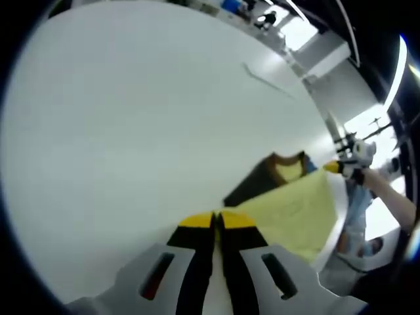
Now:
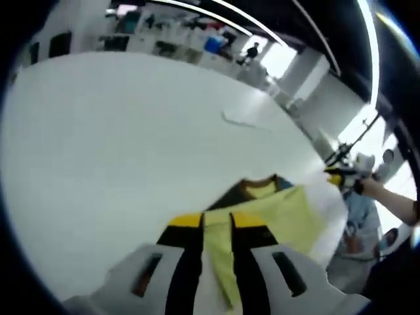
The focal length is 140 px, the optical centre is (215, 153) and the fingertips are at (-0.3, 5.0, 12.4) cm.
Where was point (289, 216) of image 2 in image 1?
[311, 207]
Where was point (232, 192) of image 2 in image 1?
[259, 171]
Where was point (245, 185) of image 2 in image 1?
[274, 161]
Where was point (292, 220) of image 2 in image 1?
[313, 212]
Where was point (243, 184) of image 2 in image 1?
[273, 160]
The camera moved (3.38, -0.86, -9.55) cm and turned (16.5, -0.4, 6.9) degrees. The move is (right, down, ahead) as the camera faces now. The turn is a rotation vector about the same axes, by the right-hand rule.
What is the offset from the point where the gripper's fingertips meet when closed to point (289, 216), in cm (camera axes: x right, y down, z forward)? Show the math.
Same point in image 1: (311, 207)
Lens distortion: too large to triangulate
Estimated depth ≈ 27.9 cm
Right of the camera ≈ 18.0 cm
Down from the camera ≈ 15.1 cm
Offset = (right, down, depth) − fingertips = (18.0, 15.1, 27.9) − (-0.3, 5.0, 12.4) = (18.3, 10.1, 15.5) cm
Would closing now pinch that exact spot? no
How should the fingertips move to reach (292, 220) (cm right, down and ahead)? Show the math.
Same point in image 1: (313, 212)
Lens distortion: too large to triangulate
Estimated depth ≈ 27.4 cm
Right of the camera ≈ 18.7 cm
Down from the camera ≈ 16.1 cm
Offset = (right, down, depth) − fingertips = (18.7, 16.1, 27.4) − (-0.3, 5.0, 12.4) = (19.0, 11.1, 15.0) cm
Would closing now pinch that exact spot? no
